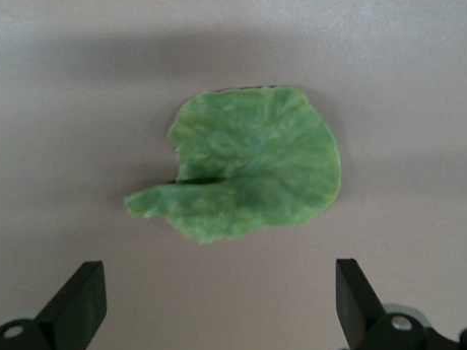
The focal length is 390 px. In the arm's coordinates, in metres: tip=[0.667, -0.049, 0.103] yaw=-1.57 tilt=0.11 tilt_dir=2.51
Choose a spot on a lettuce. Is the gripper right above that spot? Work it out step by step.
Lettuce: at (248, 163)
Where the gripper would land: (239, 177)
Gap right in the image ≈ 0.005 m
Gap up in the image ≈ 0.009 m
Image right, in the arm's axes = (cos(yaw), sin(yaw)) = (cos(-1.57), sin(-1.57)) = (0.001, -1.000)
Image up, in the arm's axes = (-sin(yaw), cos(yaw)) = (1.000, 0.001)
Move = gap right × image right + gap up × image up = 0.005 × (0.001, -1.000) + 0.009 × (1.000, 0.001) = (0.009, -0.005) m
Goal = tip + move = (0.667, -0.049) + (0.009, -0.005) = (0.676, -0.054) m
Length of the move = √(0.009² + (-0.005)²) = 0.010 m
Lined up (within 0.02 m)? 0.010 < 0.02, so yes
